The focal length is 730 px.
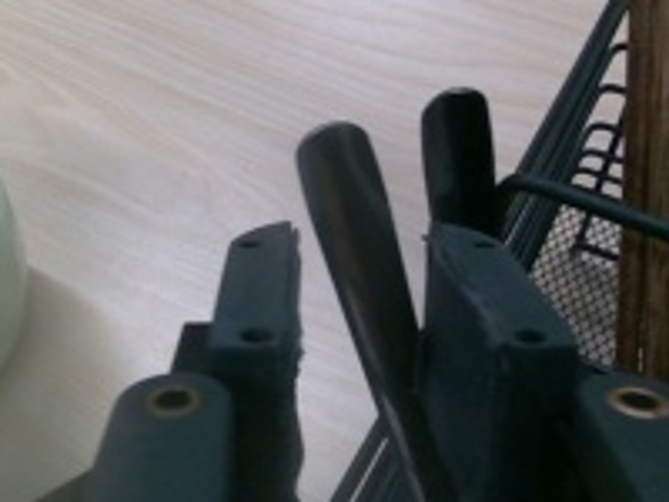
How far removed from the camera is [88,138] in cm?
32.5

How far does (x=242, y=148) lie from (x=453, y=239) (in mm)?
220

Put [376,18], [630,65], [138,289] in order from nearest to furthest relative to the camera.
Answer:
[630,65] < [138,289] < [376,18]

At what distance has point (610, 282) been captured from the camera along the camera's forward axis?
0.267 meters

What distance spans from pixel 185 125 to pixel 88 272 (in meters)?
0.082

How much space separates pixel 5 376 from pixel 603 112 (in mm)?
260

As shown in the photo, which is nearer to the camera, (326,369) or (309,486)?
(309,486)

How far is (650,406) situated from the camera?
7.6 cm

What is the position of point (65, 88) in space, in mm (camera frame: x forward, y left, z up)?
(344, 131, 79)

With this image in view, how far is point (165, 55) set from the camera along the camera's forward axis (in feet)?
1.153

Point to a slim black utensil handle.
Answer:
[349,219]

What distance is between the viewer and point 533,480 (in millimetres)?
79

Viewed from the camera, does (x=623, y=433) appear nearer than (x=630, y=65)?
Yes

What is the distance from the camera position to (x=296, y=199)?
0.977ft

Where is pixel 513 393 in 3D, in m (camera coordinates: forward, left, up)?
(0.077, -0.019, -0.015)

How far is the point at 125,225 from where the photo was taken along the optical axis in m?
0.297

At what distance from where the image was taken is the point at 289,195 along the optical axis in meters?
0.299

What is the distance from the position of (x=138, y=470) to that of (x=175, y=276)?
22.6 cm
